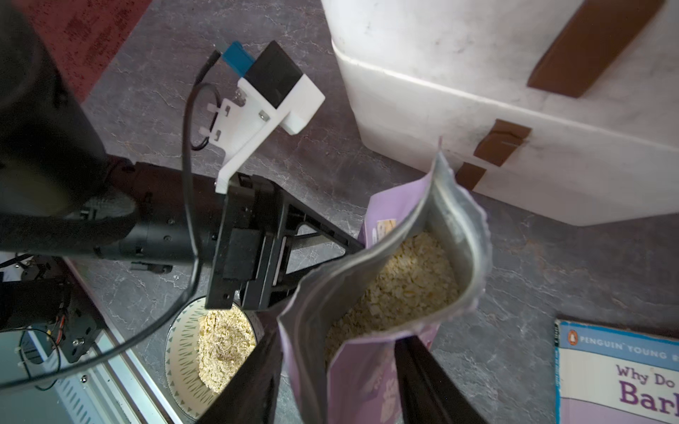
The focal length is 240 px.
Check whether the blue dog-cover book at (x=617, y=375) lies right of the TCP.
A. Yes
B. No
A
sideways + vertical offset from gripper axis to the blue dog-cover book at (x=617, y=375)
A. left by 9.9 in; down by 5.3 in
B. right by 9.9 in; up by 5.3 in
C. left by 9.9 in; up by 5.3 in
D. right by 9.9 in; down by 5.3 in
D
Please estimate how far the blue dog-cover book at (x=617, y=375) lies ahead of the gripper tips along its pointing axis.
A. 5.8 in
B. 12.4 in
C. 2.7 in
C
